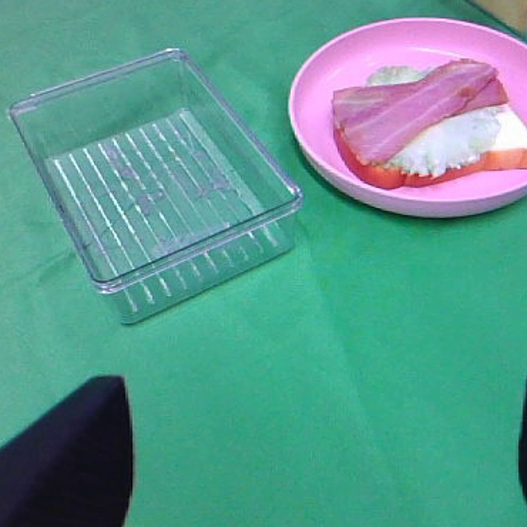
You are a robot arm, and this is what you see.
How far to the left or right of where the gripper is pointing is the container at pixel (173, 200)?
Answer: It comes to 10.1 cm left.
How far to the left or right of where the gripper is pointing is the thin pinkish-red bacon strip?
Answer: It comes to 4.5 cm right.
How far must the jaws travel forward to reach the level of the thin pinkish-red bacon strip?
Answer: About 40.2 cm.
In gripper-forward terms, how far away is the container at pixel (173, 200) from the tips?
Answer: 37.4 cm in the pointing direction.
